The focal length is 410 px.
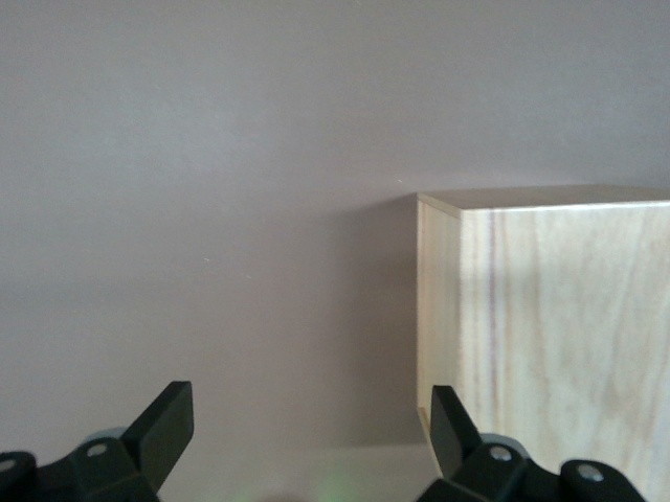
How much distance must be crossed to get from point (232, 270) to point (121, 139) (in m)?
0.238

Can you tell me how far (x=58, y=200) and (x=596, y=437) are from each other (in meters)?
0.747

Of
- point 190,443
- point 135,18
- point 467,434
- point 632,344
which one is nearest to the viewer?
point 467,434

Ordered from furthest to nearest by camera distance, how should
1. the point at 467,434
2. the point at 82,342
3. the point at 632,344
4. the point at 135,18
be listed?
the point at 82,342 → the point at 135,18 → the point at 632,344 → the point at 467,434

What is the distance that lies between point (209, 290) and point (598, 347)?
50.2 centimetres

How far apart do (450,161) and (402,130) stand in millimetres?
81

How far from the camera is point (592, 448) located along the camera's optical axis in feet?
1.401

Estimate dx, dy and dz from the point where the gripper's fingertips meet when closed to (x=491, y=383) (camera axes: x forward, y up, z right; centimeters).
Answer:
(24.8, -6.8, 16.7)

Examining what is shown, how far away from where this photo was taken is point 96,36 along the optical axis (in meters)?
0.533

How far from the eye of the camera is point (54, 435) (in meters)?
0.668

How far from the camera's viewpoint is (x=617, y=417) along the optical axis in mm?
418

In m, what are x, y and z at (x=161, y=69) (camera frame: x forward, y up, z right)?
(0.542, 0.251, -0.238)

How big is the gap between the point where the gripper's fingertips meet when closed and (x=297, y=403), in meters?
0.527

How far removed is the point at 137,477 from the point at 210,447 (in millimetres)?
668

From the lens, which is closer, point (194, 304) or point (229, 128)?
point (229, 128)

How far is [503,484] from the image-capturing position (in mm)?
93

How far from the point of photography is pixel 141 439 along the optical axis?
0.378ft

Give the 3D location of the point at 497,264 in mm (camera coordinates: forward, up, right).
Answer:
(384, -8, 151)

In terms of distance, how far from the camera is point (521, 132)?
56.3 cm

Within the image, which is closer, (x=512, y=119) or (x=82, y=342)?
(x=512, y=119)

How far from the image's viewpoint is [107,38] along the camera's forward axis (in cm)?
53.3

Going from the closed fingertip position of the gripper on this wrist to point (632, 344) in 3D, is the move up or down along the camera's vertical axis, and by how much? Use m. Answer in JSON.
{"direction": "down", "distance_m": 0.026}

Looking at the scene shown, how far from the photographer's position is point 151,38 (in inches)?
21.01

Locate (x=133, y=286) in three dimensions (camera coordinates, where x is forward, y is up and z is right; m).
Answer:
(0.611, -0.046, -0.310)

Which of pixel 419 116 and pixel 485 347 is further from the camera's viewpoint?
pixel 419 116

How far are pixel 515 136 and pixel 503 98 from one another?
0.054m

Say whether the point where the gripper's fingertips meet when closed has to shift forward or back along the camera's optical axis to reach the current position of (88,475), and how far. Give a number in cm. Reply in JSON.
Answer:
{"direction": "back", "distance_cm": 6.8}
